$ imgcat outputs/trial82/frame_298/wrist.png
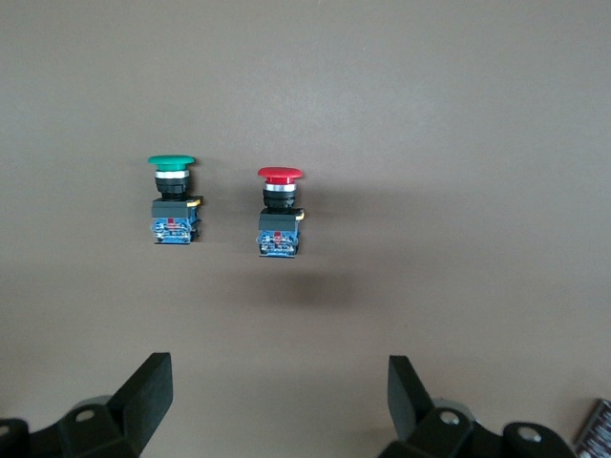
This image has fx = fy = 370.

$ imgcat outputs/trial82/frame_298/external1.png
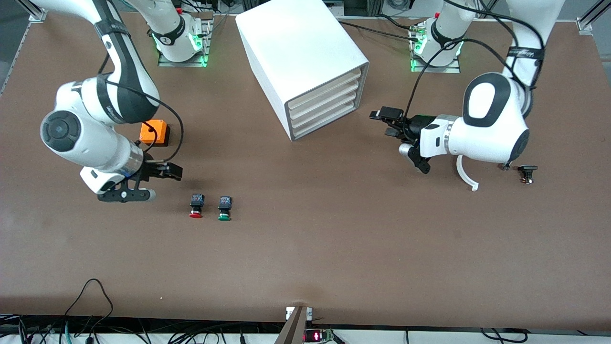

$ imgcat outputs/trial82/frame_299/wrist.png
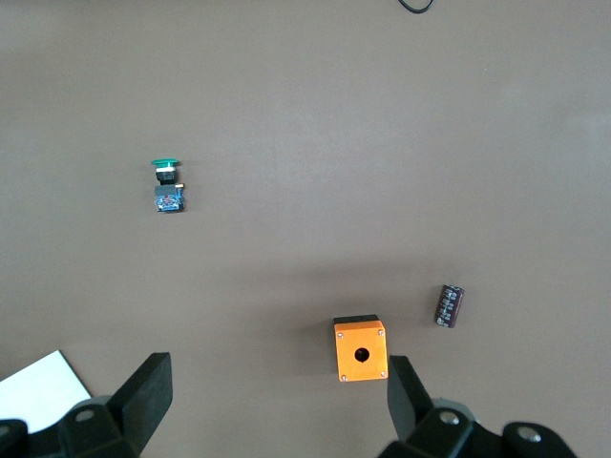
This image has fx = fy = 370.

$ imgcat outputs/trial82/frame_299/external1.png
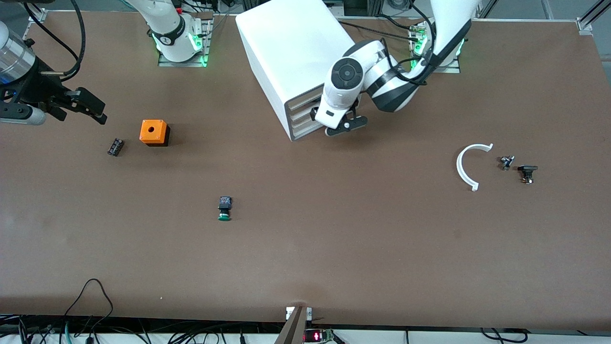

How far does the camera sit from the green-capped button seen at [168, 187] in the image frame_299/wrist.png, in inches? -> 21.9 in
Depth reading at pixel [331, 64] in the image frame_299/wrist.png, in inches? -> 22.1 in
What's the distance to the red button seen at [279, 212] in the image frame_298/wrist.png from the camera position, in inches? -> 12.8 in
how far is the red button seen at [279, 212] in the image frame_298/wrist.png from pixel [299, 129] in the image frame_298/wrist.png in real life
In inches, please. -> 3.1 in
